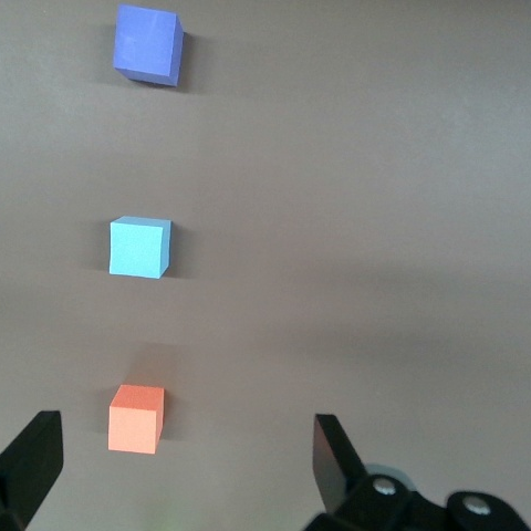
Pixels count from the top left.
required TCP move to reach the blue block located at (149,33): 58 mm left, 263 mm up, 300 mm forward
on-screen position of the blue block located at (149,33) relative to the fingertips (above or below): above
